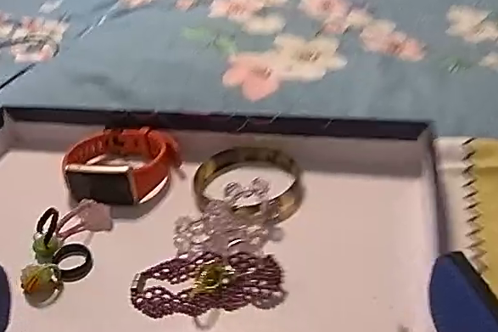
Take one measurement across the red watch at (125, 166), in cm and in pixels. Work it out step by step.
Actual size ≈ 7.0 cm
Endpoints: (63, 170), (178, 164)
Size in the image = √((178 − 63)² + (170 − 164)²) = 115 px
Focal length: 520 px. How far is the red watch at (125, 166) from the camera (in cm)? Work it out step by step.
Distance = focal length × actual size / size in the image = 520 × 7.0 / 115 = 31.7 cm
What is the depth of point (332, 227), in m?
0.264
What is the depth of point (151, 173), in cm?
30.1
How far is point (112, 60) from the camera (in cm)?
61.8
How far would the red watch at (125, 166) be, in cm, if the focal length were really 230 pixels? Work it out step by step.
Distance = focal length × actual size / size in the image = 230 × 7.0 / 115 = 14.0 cm
